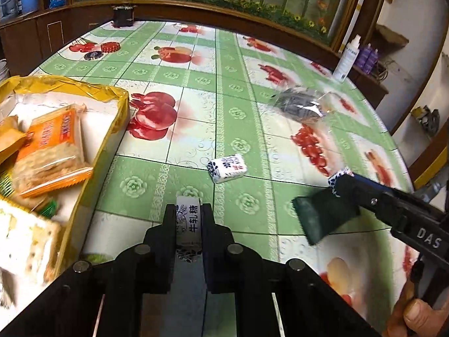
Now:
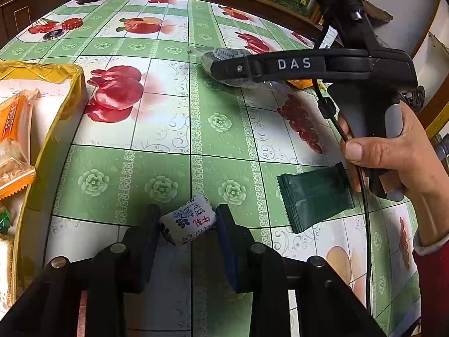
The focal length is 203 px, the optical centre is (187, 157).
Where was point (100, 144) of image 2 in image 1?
[140, 157]
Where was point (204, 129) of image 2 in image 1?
[227, 151]
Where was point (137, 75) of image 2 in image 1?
[172, 101]
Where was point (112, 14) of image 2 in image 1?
[147, 42]
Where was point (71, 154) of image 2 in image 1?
[115, 163]
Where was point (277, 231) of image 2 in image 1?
[283, 238]
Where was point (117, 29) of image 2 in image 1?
[152, 57]
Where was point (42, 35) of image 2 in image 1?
[82, 54]
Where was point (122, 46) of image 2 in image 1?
[157, 74]
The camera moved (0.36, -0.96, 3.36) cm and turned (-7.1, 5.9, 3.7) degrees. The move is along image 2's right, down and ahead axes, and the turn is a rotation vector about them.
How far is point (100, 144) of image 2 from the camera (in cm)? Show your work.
In image 1: (140, 157)
Lens distortion: too large to triangulate
Estimated depth: about 14.8 cm
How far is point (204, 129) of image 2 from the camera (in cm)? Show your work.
In image 1: (227, 151)
Lens distortion: small
With the camera's turn undone = (227, 151) rotated by (7.1, -5.9, -3.7) degrees = (205, 124)
Parallax in y = 124 - 129 = -5 px, too small to triangulate
Estimated depth: about 17.5 cm
